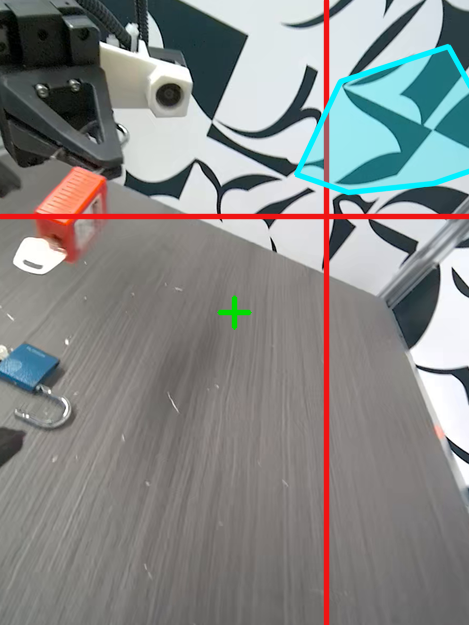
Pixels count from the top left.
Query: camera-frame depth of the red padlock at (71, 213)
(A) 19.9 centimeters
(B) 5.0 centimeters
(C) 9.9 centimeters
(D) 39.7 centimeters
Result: (A)
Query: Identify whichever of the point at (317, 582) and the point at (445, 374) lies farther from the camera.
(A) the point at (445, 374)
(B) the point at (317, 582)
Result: (A)
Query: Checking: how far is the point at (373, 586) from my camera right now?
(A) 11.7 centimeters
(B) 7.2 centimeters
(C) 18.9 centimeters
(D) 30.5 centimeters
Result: (D)
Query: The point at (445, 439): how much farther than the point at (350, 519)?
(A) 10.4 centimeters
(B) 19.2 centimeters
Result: (B)
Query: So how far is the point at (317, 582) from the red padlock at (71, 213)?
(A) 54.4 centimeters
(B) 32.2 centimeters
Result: (B)
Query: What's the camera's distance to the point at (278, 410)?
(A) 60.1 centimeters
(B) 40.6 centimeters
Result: (B)
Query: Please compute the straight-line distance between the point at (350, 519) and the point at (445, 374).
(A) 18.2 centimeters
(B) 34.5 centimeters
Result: (B)
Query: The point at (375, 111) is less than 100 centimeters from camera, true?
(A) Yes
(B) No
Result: (A)
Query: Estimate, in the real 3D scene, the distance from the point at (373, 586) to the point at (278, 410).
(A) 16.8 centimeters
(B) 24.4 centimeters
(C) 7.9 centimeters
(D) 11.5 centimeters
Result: (A)
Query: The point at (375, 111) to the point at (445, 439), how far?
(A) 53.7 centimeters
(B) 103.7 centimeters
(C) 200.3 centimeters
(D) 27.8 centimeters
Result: (A)
